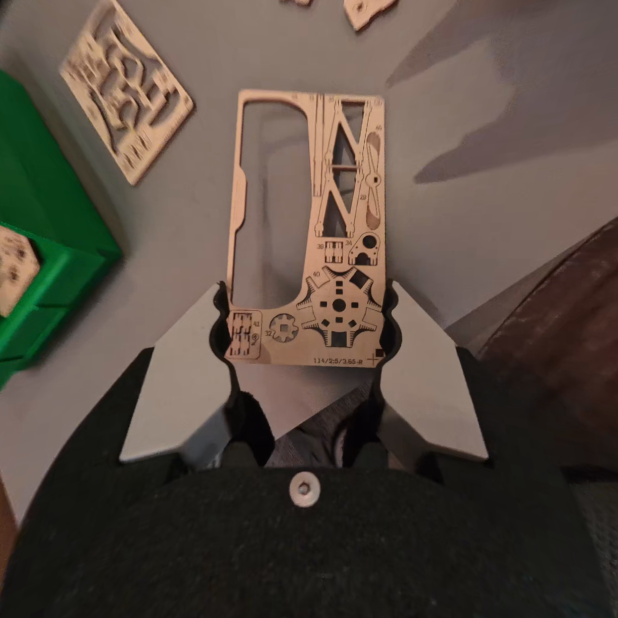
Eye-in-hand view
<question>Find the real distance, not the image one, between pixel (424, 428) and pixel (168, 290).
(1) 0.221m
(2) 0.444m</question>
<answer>1</answer>
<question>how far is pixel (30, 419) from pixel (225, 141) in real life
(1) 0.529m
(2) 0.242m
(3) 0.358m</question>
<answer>3</answer>
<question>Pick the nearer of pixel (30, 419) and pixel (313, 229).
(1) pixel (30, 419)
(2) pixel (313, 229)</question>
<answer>2</answer>
